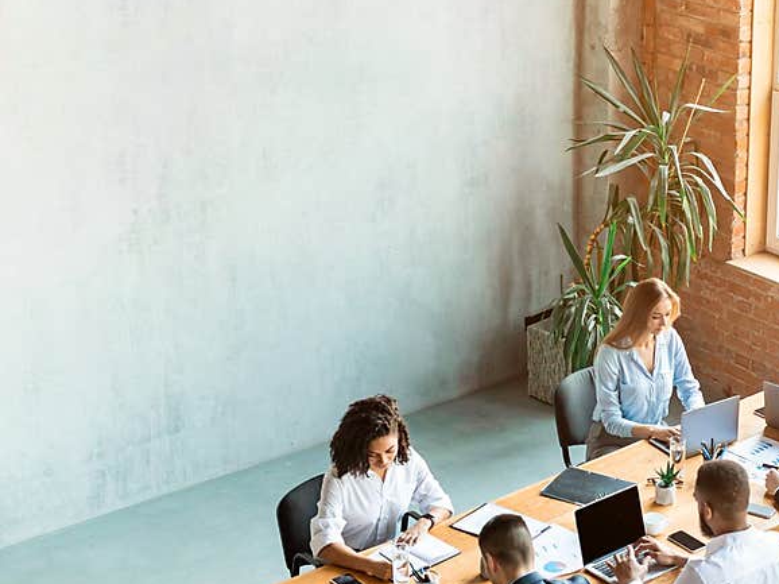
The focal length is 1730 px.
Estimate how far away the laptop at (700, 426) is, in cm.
688.3
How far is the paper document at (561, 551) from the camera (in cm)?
616.8
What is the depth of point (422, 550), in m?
6.12
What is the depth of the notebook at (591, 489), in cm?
666.0
